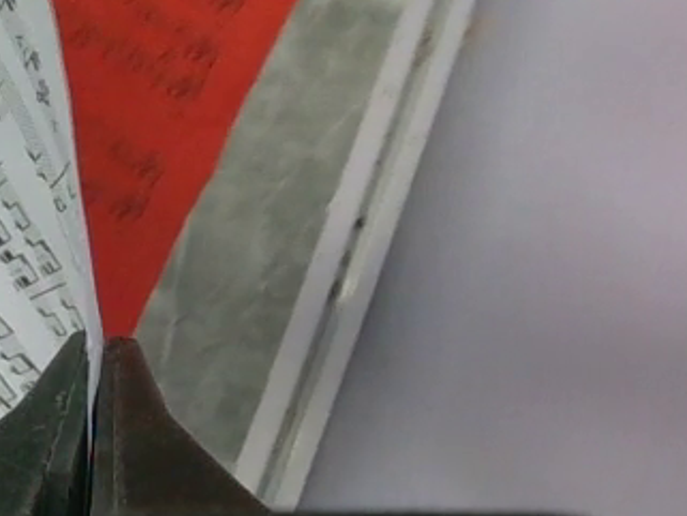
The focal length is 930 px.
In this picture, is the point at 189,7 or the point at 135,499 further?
the point at 189,7

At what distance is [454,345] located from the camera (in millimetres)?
368

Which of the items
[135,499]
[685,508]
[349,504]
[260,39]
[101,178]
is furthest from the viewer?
[349,504]

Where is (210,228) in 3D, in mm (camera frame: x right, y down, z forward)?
(-49, -11, 336)

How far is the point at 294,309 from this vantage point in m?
0.355

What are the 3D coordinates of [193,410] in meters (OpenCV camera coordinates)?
(-0.055, 0.055, 0.334)

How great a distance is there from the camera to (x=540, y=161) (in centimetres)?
37.0

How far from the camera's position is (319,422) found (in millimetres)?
368

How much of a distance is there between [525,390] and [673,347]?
0.054 meters

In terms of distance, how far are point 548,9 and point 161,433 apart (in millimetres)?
341

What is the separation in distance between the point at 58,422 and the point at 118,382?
0.051ft

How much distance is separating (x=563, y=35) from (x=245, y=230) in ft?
0.494

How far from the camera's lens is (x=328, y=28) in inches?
14.18

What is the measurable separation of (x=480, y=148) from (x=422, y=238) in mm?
44

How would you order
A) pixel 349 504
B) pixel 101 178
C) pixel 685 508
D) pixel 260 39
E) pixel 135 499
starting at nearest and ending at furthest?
pixel 135 499 < pixel 685 508 < pixel 101 178 < pixel 260 39 < pixel 349 504

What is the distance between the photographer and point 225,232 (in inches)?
13.33

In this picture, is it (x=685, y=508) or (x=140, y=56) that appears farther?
(x=140, y=56)

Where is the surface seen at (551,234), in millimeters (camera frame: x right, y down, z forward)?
(70, -9, 352)

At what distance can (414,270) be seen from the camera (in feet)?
1.279

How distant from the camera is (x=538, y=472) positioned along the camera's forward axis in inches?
12.34

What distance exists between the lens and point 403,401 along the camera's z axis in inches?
14.62

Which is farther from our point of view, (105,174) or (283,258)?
(283,258)

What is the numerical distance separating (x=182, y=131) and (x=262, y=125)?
1.28 inches
